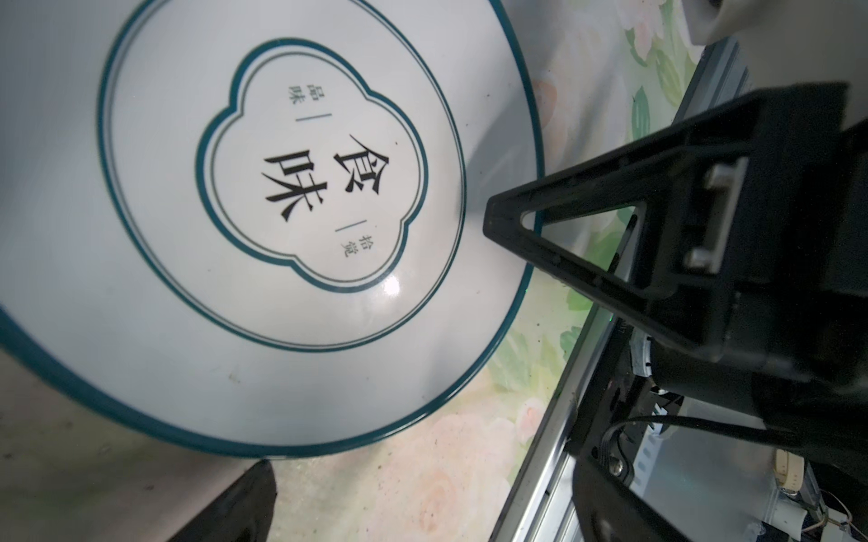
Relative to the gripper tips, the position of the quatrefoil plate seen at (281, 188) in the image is higher.
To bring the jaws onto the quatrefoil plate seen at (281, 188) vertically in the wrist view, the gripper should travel 7.2 centimetres up.
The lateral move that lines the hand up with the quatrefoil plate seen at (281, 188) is 4.7 centimetres left.
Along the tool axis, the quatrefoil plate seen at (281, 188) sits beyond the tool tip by 4.8 centimetres.
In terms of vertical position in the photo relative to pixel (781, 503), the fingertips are further up.
